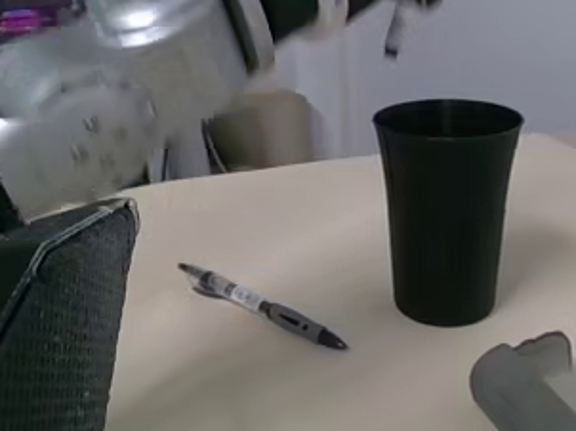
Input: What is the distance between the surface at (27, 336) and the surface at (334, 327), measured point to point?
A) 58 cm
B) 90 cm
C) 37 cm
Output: C)
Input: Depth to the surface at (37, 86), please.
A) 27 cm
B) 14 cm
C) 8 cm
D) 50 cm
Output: A)
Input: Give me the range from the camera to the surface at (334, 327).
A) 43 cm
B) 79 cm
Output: A)
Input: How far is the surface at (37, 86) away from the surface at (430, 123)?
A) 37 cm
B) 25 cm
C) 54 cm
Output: B)
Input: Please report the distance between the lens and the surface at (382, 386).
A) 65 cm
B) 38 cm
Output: B)
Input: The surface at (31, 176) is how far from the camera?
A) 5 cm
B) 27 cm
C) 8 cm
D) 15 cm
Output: B)
